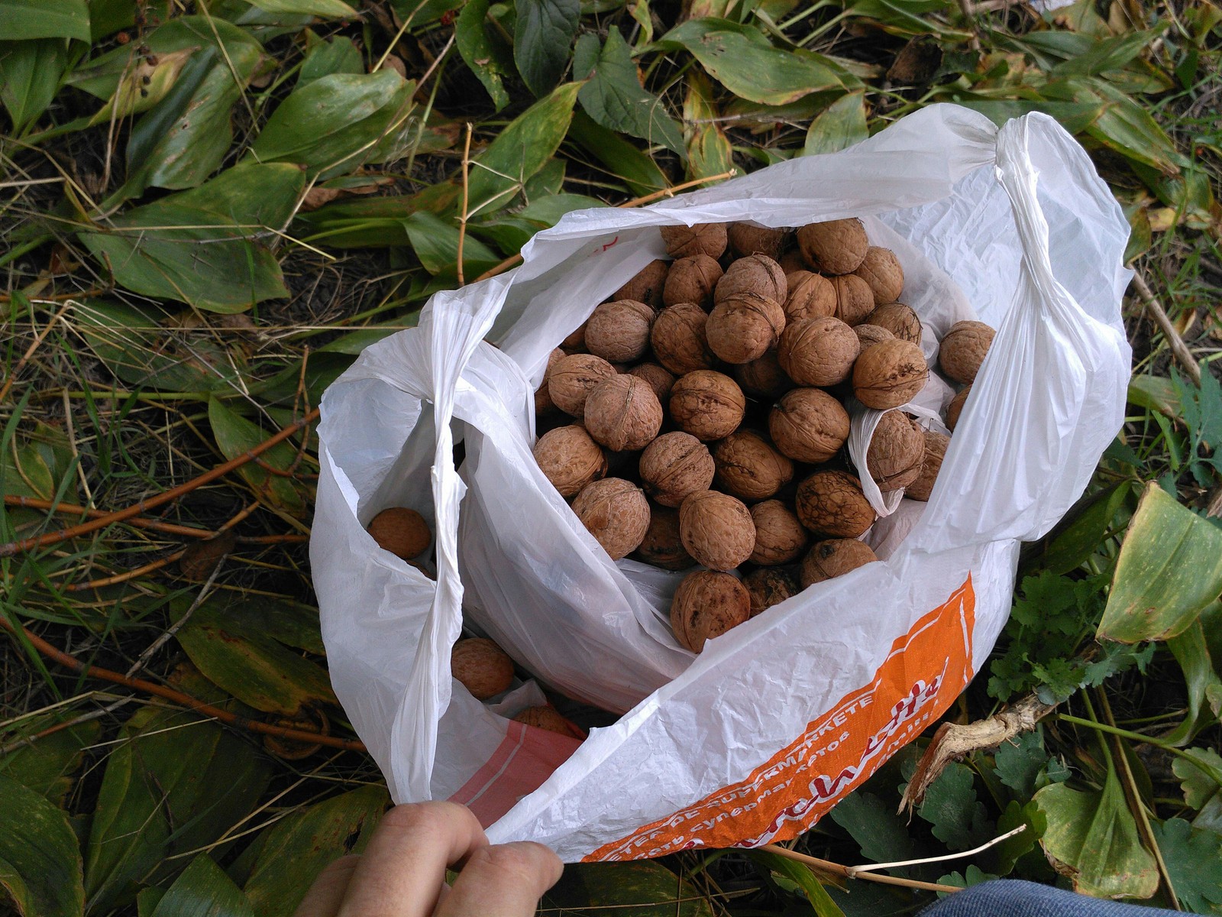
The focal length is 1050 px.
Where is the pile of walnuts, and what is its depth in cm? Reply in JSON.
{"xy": [743, 409], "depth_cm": 47.8}
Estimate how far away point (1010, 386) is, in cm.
40.7
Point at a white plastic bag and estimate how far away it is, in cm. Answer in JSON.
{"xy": [610, 619], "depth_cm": 43.6}
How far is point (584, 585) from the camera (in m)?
0.433
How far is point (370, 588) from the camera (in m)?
0.419
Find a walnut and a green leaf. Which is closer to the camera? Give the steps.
Walnut: pixel (834, 504), depth: about 44.8 cm
Green leaf: pixel (751, 63), depth: about 63.4 cm
Comparison: 44.8 < 63.4
Closer: walnut
